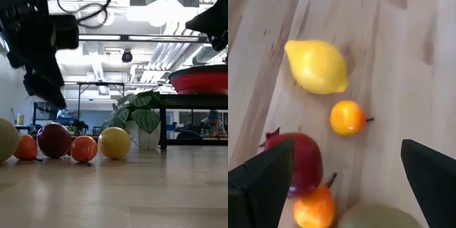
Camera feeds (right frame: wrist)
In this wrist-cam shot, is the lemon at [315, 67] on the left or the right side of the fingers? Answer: I'm going with left.
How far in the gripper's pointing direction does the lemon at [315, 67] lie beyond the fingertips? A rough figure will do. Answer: 7 cm or so.
